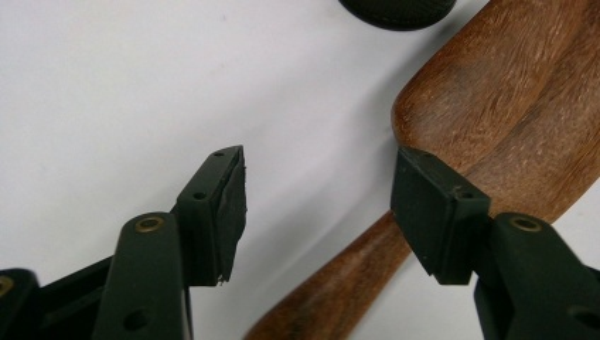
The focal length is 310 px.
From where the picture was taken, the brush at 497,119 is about 12.2 cm away.
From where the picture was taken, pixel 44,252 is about 13.6 cm away.
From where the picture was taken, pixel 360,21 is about 18.6 cm away.
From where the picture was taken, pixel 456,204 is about 7.3 cm away.
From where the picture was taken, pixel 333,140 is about 16.2 cm away.
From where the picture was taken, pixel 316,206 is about 15.1 cm away.
